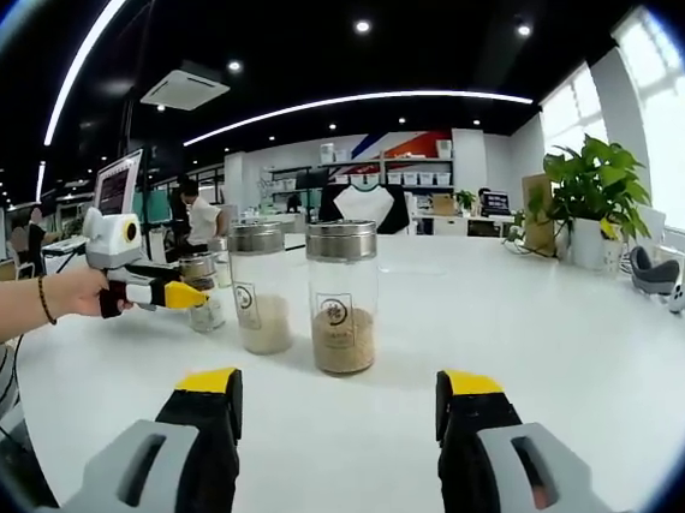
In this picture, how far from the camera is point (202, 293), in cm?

Maybe 23.7 cm.

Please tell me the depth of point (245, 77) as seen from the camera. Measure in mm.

It's about 2653 mm away.

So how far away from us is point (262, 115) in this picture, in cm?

Roughly 375.4 cm from the viewpoint.

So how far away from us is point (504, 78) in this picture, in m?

I'd estimate 2.445 m.

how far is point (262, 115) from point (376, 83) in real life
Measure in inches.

About 78.7 in apart.

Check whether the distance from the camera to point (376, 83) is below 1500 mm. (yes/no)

No.

